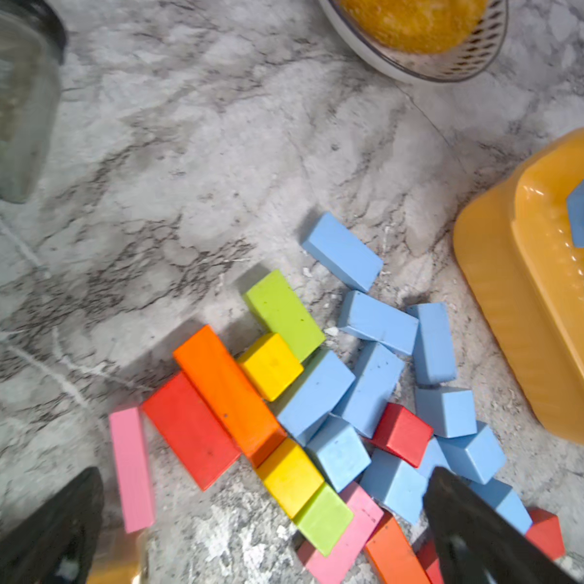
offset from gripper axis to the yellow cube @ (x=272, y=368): Right: 0.009 m / down: 0.040 m.
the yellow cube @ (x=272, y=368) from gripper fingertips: 0.107 m.
